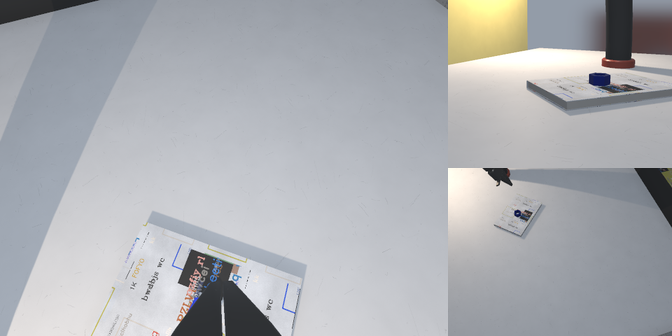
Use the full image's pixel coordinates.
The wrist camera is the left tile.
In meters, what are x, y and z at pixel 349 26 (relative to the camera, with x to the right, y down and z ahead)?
(0.282, -0.318, 0.583)

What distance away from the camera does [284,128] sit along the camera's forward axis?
45.9 centimetres

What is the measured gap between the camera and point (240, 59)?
0.542 m

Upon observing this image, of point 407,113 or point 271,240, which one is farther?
point 407,113

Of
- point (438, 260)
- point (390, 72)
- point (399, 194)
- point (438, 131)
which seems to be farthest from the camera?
point (390, 72)

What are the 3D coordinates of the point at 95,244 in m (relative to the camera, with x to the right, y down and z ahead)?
(-0.186, 0.109, 0.374)

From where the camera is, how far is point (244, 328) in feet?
0.258

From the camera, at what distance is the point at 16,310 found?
33.7cm

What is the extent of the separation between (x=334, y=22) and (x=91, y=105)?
554mm

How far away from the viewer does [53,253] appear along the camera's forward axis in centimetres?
36.9

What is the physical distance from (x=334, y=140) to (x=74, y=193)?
437mm

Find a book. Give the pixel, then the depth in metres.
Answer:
(181, 278), 0.338 metres

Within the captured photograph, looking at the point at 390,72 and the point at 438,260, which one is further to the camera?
the point at 390,72

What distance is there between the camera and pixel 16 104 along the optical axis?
1.637 feet

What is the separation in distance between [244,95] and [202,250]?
0.297 metres

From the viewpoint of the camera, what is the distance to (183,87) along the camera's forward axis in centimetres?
51.0

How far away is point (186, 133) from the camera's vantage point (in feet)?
1.504

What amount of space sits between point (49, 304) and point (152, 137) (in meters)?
0.278
